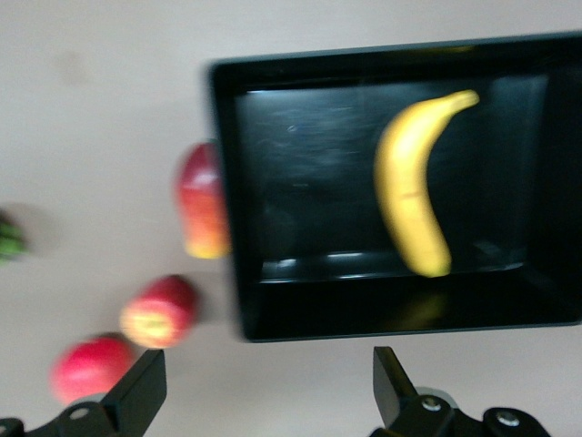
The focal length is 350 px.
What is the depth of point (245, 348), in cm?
44.4
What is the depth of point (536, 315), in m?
0.32
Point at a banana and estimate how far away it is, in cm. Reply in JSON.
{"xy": [409, 138], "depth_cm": 33.2}
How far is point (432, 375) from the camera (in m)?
0.45
